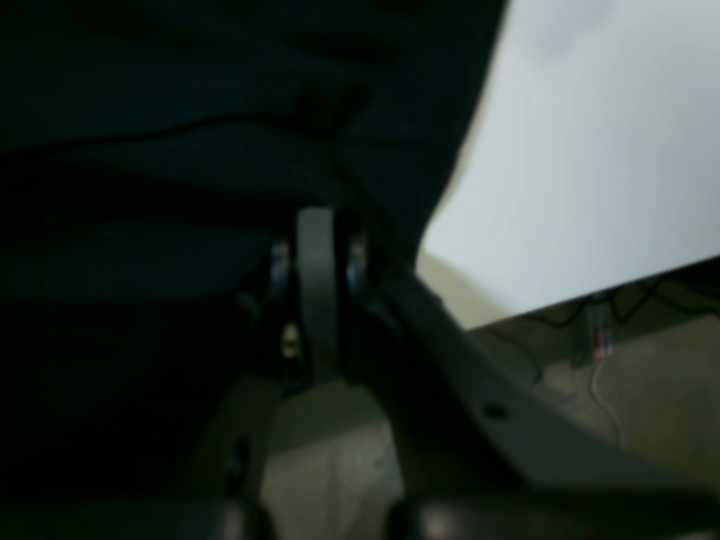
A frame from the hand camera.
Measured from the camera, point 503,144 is 15.4cm away.
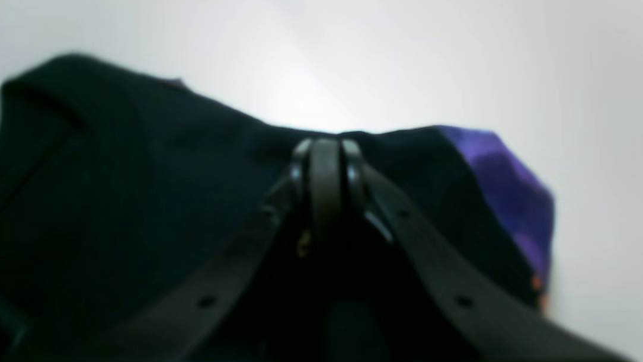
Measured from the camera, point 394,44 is 17.2cm away.
